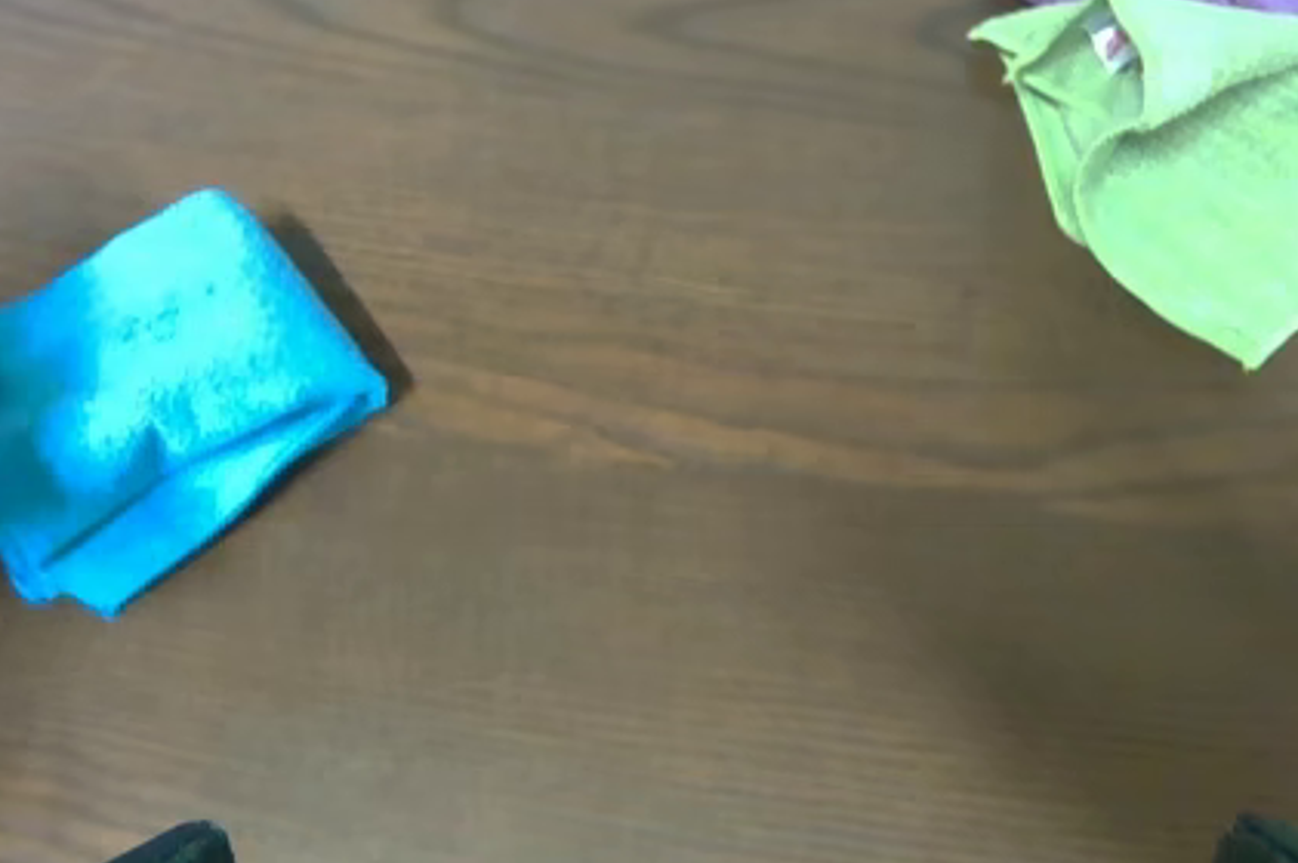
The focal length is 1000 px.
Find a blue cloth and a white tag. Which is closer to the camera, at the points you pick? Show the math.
Blue cloth: at (112, 408), depth ~ 34.2 cm
White tag: at (1111, 44), depth ~ 40.3 cm
Compare the depths: 34.2 < 40.3
Closer to the camera: blue cloth
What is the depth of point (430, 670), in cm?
34.8
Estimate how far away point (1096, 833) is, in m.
0.32
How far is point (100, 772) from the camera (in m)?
0.33
